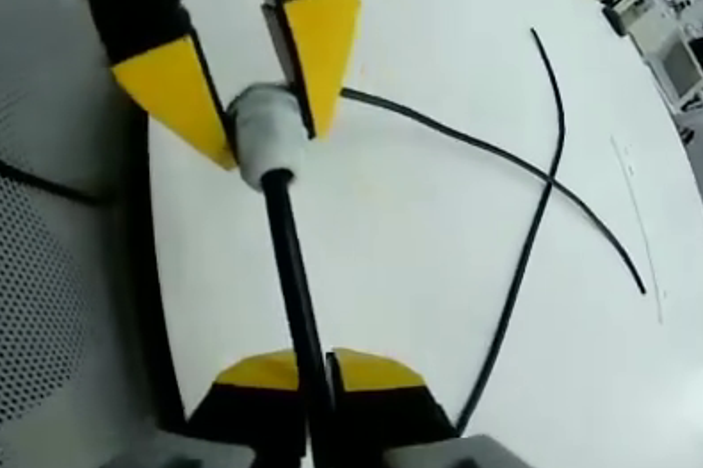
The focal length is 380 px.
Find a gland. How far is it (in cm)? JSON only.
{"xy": [264, 132], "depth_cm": 9.7}
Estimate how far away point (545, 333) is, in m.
0.253
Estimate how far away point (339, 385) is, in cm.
8.8
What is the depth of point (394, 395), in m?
0.081
